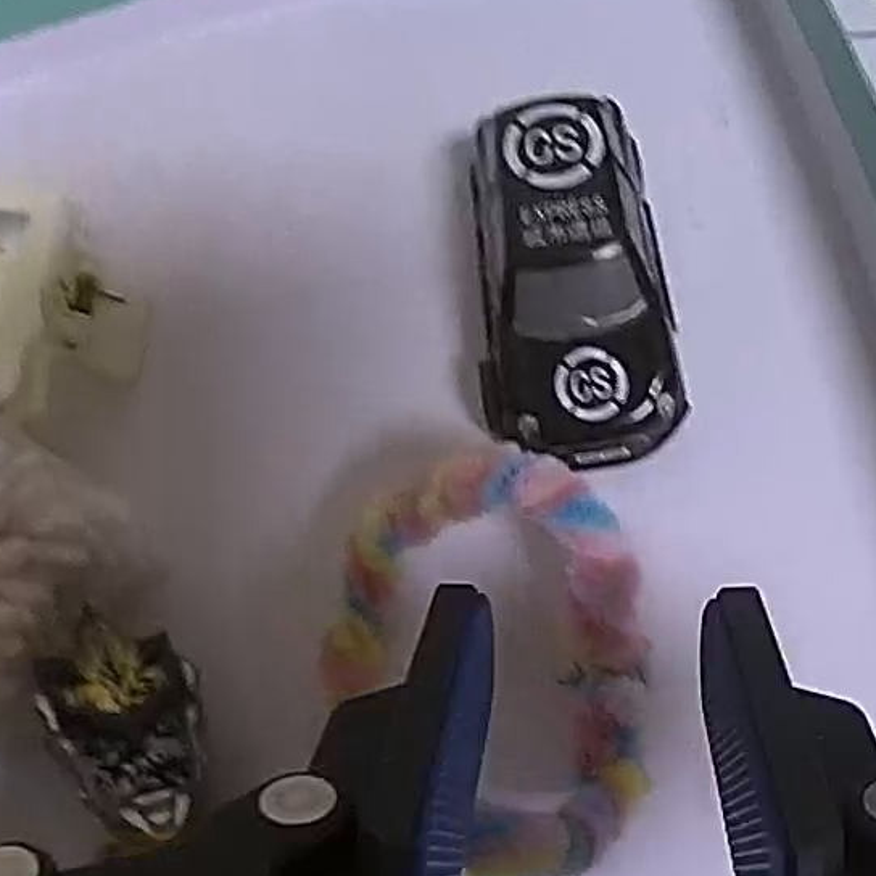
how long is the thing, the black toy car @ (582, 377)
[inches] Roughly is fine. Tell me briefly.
Approximately 3 in.
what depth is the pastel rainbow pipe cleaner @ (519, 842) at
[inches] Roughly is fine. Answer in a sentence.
Its depth is about 5 in.
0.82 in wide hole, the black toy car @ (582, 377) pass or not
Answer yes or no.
No
